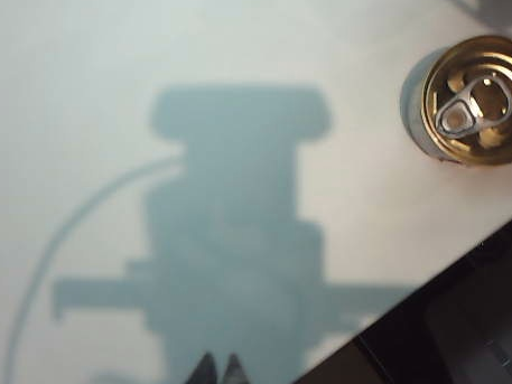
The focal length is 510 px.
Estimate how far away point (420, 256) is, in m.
0.253
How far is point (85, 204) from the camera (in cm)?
26.7
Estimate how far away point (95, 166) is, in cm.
26.6
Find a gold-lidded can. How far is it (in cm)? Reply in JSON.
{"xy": [482, 106], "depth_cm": 21.5}
